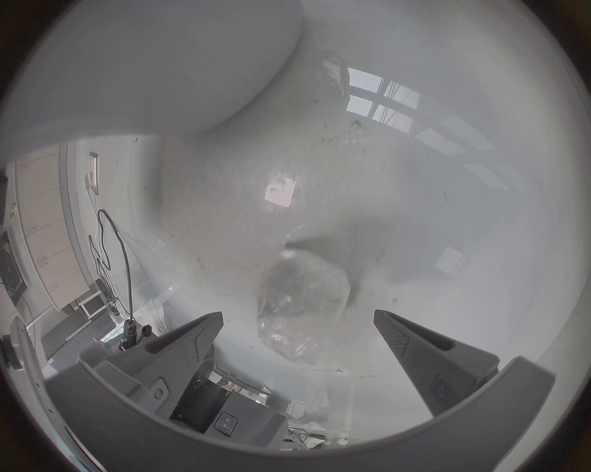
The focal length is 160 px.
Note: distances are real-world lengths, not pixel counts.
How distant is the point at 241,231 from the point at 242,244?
12 millimetres

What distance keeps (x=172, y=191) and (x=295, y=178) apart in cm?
13.9

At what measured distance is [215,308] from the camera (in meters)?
0.192

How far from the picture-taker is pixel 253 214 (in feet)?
0.426

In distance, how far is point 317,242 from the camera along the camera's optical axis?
0.123 metres

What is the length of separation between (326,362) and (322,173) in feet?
0.728

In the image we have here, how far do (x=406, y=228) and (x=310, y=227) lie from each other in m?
0.072

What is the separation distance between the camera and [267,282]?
5.84 inches

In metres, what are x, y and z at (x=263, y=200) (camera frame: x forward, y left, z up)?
(0.123, 0.025, 0.028)

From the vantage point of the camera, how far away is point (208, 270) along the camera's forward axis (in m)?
0.168

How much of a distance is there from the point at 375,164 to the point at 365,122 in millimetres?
29

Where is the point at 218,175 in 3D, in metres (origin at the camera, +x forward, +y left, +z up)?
(0.126, 0.068, 0.053)

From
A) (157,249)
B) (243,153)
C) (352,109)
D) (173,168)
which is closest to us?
(352,109)

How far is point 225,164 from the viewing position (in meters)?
0.122

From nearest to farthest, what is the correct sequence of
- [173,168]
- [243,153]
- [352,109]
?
[352,109] → [243,153] → [173,168]

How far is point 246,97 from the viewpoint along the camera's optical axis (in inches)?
3.65

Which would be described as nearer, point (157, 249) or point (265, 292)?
point (265, 292)

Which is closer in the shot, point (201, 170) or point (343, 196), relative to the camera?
point (343, 196)

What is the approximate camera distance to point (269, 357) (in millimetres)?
204

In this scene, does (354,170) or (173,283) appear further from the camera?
(173,283)

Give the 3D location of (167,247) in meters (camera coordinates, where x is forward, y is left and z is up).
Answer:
(0.179, 0.172, -0.016)

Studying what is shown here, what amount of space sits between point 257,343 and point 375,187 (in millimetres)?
234

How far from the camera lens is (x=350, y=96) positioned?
0.082 metres
